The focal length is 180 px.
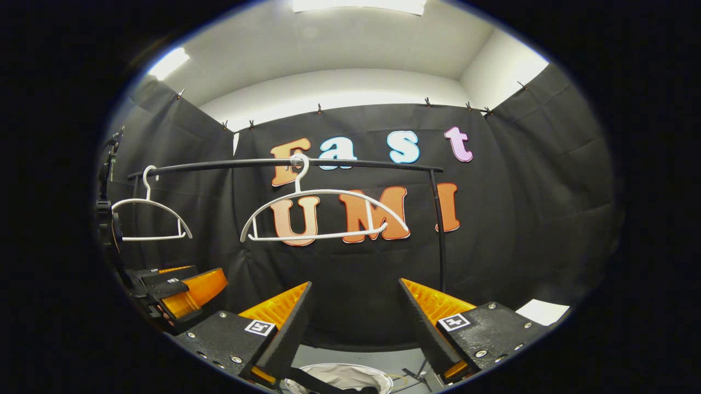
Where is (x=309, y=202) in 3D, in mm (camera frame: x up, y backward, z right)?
(-6, -933, -228)

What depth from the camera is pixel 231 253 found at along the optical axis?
0.811 metres

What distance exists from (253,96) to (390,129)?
1553 mm

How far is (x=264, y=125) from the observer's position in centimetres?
114.1

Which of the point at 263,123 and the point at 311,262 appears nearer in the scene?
the point at 311,262

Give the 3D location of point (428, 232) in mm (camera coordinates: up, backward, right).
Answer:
(-185, -825, 396)

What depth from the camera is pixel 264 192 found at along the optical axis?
1.022m

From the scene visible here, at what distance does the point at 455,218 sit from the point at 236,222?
1.314m

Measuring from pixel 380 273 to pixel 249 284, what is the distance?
2.552 feet

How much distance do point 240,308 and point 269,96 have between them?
6.738 ft

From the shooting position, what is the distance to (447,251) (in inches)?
32.29

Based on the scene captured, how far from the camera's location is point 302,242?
88.1 cm

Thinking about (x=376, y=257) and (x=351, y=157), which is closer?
(x=376, y=257)

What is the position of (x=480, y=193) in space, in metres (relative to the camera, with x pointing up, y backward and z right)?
(0.054, -0.860, 0.786)

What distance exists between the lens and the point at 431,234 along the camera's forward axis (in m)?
0.821

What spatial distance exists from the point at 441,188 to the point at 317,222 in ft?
2.362

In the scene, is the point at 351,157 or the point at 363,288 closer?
the point at 363,288

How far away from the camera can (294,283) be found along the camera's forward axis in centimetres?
85.0

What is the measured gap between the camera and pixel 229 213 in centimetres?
89.4

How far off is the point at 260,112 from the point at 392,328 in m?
2.163

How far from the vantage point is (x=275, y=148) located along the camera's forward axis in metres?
1.100
